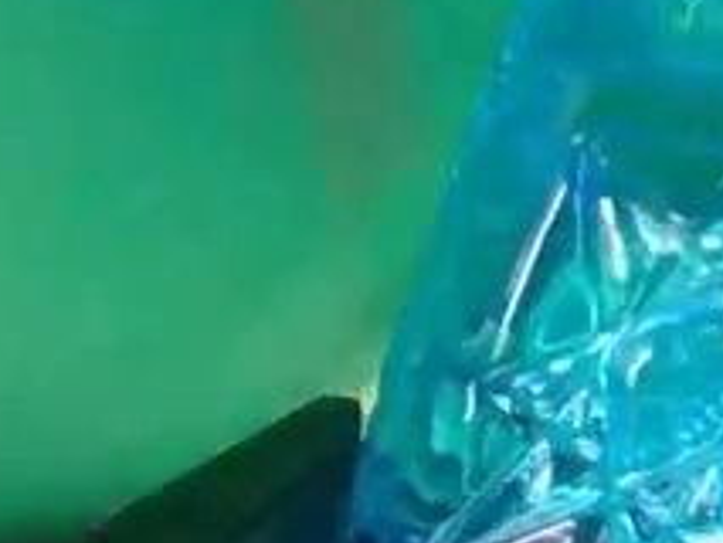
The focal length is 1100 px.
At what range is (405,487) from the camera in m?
0.072

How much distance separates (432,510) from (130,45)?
0.356 feet

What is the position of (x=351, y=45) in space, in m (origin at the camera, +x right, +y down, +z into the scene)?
(-0.001, -0.036, 0.177)

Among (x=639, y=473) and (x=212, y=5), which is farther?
(x=212, y=5)

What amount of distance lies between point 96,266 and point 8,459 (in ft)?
0.202

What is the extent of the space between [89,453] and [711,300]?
20.5cm

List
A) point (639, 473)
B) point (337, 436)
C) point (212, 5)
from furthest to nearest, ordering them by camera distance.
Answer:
point (212, 5) → point (337, 436) → point (639, 473)

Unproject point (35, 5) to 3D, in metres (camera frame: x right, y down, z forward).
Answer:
(-0.041, -0.035, 0.151)

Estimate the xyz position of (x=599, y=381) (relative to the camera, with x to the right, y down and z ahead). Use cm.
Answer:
(1.4, 0.7, 6.6)

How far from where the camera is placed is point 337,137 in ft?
0.637

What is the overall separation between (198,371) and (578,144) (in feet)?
0.604

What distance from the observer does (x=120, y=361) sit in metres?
0.227

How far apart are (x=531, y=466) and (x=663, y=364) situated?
11mm

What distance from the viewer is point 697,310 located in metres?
0.063

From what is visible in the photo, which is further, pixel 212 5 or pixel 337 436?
pixel 212 5

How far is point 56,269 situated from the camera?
0.649 feet

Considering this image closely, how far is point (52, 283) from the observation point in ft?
0.657

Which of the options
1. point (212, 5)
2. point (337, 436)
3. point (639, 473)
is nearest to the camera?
point (639, 473)

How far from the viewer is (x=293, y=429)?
0.097 metres

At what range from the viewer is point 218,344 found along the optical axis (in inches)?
9.22

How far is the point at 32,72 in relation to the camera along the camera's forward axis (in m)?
0.161
